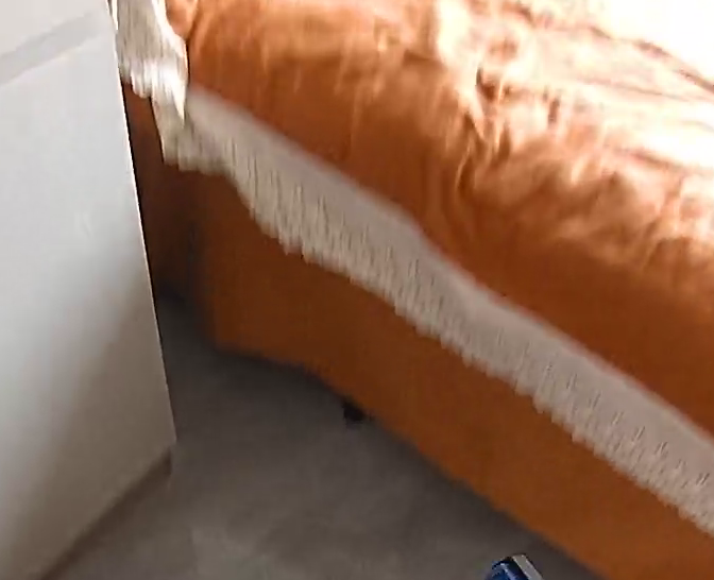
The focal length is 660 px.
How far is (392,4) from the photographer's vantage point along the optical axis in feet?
2.06

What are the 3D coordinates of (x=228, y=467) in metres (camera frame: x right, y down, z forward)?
(-0.166, 0.233, 0.823)

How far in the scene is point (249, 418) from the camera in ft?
2.89

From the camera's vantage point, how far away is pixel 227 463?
0.83 metres

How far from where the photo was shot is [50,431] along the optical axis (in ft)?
1.67

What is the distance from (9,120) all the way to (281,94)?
0.875 ft

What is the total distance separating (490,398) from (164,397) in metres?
0.34

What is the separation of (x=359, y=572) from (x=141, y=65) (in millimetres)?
624

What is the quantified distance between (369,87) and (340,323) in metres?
0.26

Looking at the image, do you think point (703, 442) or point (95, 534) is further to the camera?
point (95, 534)

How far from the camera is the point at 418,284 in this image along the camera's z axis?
0.56m

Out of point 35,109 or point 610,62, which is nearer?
point 35,109

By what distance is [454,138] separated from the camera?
1.675ft

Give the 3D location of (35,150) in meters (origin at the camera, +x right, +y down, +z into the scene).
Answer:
(-0.191, -0.092, 0.361)

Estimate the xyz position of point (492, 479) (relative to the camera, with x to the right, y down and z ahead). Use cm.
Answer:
(15.6, 20.4, 69.5)

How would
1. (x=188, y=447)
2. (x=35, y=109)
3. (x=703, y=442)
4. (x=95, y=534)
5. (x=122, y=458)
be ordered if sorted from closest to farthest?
(x=35, y=109) → (x=703, y=442) → (x=122, y=458) → (x=95, y=534) → (x=188, y=447)

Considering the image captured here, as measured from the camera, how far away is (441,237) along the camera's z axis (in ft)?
1.72

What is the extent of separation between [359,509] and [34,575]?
41.4 cm

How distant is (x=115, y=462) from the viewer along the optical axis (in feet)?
2.08

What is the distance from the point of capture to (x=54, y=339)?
0.46 m

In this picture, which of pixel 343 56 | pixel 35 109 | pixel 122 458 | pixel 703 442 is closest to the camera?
pixel 35 109

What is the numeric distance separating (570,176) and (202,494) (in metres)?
0.59

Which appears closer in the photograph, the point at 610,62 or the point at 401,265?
the point at 401,265
